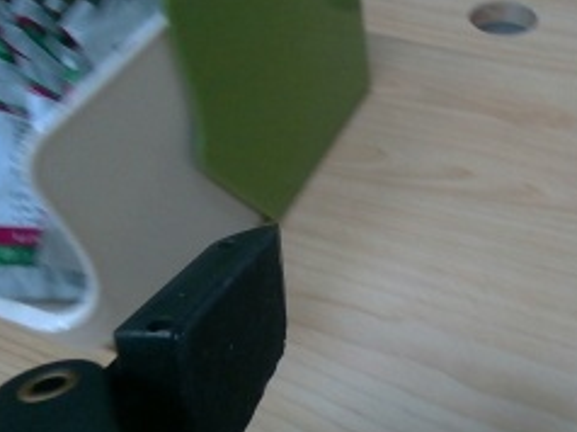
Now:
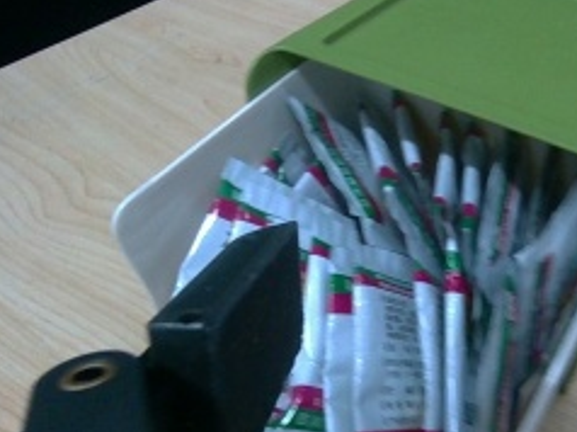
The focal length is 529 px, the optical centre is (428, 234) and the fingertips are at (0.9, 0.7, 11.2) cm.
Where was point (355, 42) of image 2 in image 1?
out of view
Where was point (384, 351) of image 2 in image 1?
[12, 164]
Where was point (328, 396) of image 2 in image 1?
out of view
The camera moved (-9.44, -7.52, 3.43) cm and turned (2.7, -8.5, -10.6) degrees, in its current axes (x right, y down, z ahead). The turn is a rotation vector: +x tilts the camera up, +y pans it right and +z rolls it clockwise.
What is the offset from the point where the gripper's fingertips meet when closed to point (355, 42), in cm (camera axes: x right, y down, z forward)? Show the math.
Match in image 1: out of view, so can't triangulate
Depth ≈ 19.8 cm
Right of the camera = (x − centre x) × depth / focal length = (355 − 428) × 19.8 / 529 = -2.7 cm
Down from the camera = (y − centre y) × depth / focal length = (42 − 234) × 19.8 / 529 = -7.2 cm
Offset = (right, down, depth) − fingertips = (-2.7, -7.2, 19.8) − (0.9, 0.7, 11.2) = (-3.6, -7.9, 8.6) cm
Is that point where the fingertips would close? no
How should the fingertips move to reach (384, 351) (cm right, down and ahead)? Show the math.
Match in image 1: (12, 164)
Lens distortion: small
With the camera's turn undone = (12, 164) rotated by (-2.7, 8.5, 10.6) degrees = (144, 134)
Shift in x = 144 − 384 = -240 px
Pixels from centre = 144 − 428 = -284 px
Depth = (focal length × move right − pixels from centre × move ahead) / shift = (529 × (-9.44) − (-284) × 3.43) / (-240) = (-4993.76 − (-974.12)) / (-240) = -4019.64 / (-240) = 16.7 cm
Right of the camera = (x − centre x) × depth / focal length = (384 − 428) × 16.7 / 529 = -1.4 cm
Down from the camera = (y − centre y) × depth / focal length = (351 − 234) × 16.7 / 529 = 3.7 cm
Offset = (right, down, depth) − fingertips = (-1.4, 3.7, 16.7) − (0.9, 0.7, 11.2) = (-2.3, 3.0, 5.5) cm
Is that point where the fingertips would close? no
